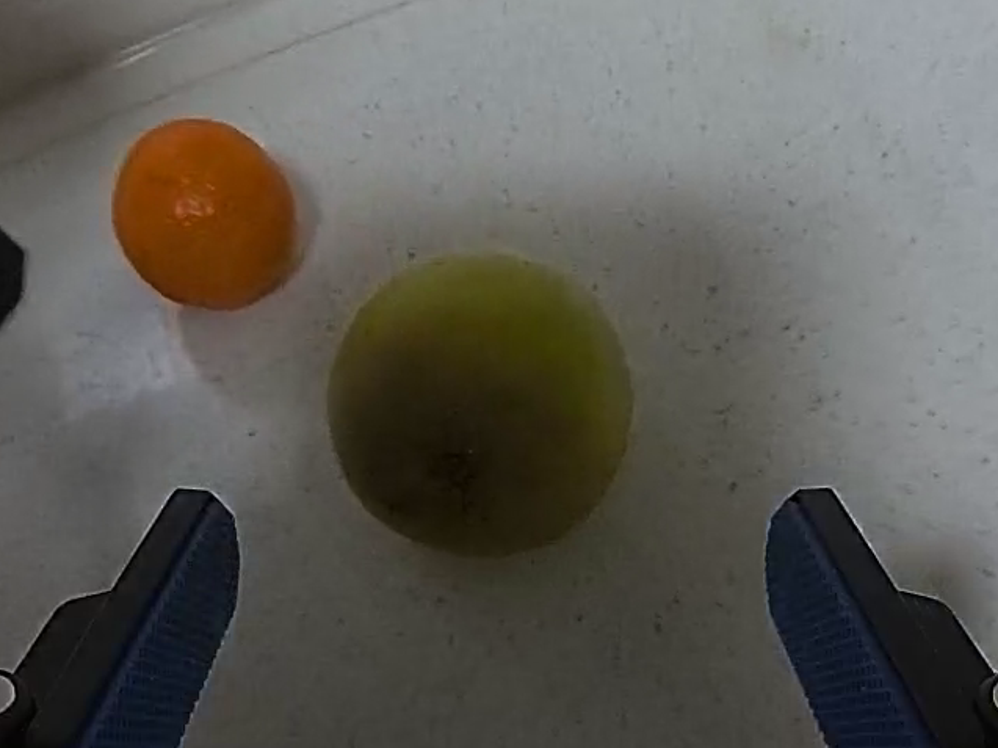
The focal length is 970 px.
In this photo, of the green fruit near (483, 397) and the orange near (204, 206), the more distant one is the orange.
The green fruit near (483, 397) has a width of 5 cm.
